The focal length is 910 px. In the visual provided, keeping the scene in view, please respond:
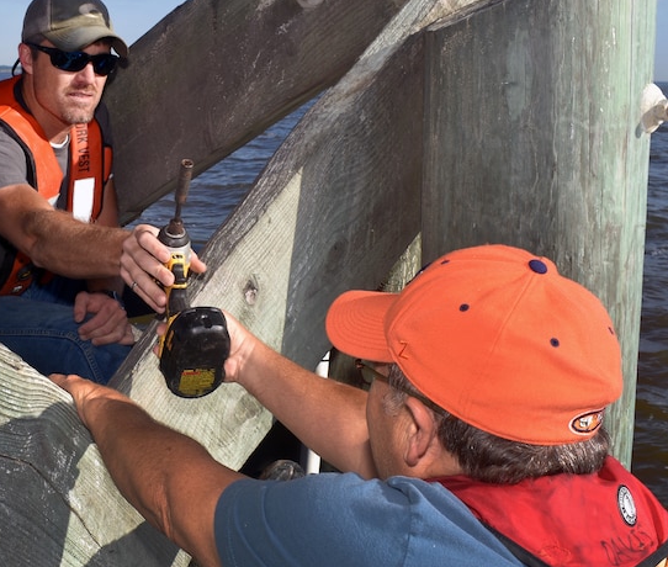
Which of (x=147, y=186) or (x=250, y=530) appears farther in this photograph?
(x=147, y=186)

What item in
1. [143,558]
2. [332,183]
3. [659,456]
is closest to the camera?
[143,558]

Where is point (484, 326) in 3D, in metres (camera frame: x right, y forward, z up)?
(0.27, 1.63, -0.08)

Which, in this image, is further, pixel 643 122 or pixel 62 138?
pixel 62 138

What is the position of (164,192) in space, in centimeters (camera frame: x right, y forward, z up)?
(-64, 347, 34)

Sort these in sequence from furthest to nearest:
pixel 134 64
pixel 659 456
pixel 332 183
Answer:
pixel 659 456 → pixel 134 64 → pixel 332 183

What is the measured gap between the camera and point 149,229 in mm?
2093

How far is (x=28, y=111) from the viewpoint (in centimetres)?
348

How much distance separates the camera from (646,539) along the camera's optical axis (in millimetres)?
1567

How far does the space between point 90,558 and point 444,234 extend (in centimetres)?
116

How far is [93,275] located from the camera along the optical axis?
8.29ft

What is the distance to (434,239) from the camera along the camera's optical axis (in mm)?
2374

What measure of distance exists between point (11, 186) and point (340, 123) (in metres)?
1.41

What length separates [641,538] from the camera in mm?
1559

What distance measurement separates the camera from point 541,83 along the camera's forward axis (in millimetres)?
2059

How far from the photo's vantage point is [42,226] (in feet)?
9.10

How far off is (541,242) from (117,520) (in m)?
1.15

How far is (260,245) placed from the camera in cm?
206

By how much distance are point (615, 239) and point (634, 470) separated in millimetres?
5040

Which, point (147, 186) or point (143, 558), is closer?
point (143, 558)

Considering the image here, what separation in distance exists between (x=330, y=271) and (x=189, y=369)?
1.83 feet

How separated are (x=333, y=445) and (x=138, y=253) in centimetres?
69

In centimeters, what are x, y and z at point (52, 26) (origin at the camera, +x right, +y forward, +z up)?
(-105, 343, 96)
